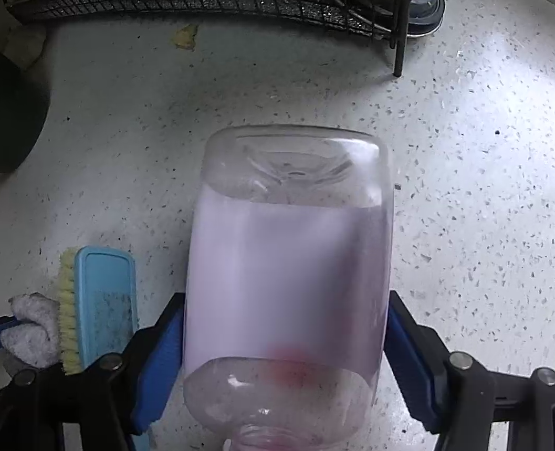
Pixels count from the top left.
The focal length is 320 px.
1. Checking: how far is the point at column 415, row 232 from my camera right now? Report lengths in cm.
13.0 centimeters
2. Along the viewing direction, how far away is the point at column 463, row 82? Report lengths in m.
0.133 meters
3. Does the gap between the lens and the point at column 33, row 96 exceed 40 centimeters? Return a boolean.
false
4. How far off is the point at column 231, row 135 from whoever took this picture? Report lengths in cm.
10.3 centimeters
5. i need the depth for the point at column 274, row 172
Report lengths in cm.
9.8 centimeters
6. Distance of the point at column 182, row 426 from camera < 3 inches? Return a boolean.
false
